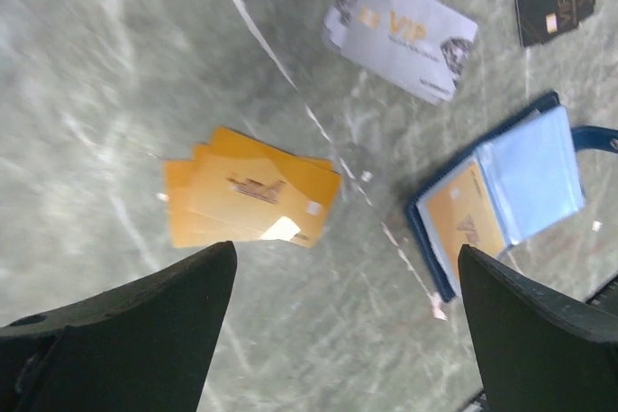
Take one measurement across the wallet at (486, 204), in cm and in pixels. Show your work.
Physical size ≈ 17.2 cm
Edge pixels: (421, 251), (595, 126)
Size in the image = √((595 − 421)² + (251 − 126)²) = 214 px
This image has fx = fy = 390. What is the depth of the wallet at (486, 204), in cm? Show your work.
Depth = focal length × physical size / size in the image = 390 × 17.2 / 214 = 31.3 cm
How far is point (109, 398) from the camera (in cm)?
7.6
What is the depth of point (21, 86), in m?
0.190
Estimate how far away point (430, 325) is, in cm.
33.3
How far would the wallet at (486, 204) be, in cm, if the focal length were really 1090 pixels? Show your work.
Depth = focal length × physical size / size in the image = 1090 × 17.2 / 214 = 87.6 cm
